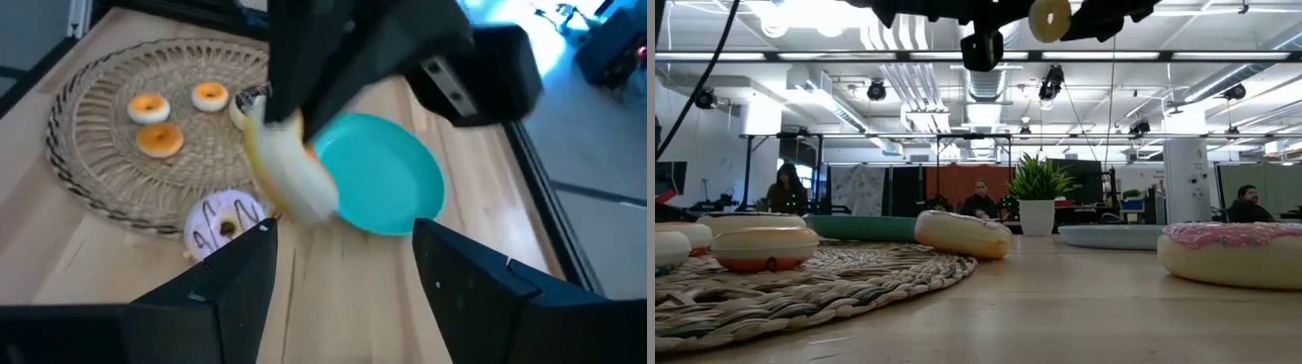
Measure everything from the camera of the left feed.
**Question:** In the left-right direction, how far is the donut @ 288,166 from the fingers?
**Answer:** 20 millimeters left

